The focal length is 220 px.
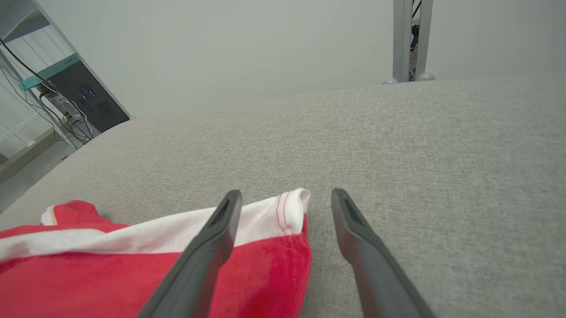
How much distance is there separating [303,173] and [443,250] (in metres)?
0.101

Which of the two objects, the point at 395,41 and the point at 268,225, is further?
the point at 395,41

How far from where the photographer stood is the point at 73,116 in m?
1.354

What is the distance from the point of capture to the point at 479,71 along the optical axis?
1.503 ft

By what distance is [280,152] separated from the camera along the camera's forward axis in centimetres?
20.8

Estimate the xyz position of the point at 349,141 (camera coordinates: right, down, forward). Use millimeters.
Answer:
(56, -15, 190)

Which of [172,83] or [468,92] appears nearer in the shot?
[468,92]

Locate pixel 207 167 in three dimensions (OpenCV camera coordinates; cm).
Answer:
(-7.8, 0.9, 22.9)

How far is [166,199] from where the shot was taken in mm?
210

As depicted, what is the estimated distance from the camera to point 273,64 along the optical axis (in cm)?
58.9

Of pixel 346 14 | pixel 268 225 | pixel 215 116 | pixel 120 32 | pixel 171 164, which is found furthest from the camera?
pixel 120 32

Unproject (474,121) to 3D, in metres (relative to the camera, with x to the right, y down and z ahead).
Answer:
(0.145, -0.029, 0.167)

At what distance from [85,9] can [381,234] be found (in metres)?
0.933

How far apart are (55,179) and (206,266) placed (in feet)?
1.614

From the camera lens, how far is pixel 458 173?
13.4 cm

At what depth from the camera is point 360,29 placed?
1.580ft

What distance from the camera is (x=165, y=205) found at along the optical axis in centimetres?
20.3

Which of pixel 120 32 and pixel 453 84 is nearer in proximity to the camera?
pixel 453 84

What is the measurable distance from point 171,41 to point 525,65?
32.37 inches

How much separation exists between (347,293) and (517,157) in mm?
133

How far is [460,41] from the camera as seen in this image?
1.439ft

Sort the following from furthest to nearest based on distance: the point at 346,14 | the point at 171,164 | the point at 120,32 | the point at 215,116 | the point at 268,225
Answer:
1. the point at 120,32
2. the point at 346,14
3. the point at 215,116
4. the point at 171,164
5. the point at 268,225

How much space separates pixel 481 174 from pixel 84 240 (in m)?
0.234
